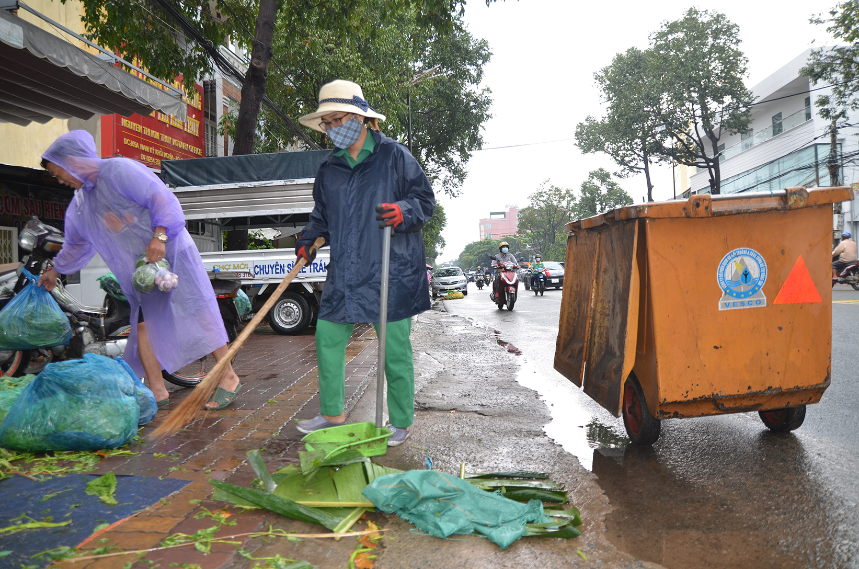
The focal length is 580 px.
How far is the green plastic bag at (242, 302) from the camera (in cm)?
643.9
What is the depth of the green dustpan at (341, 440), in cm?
258.0
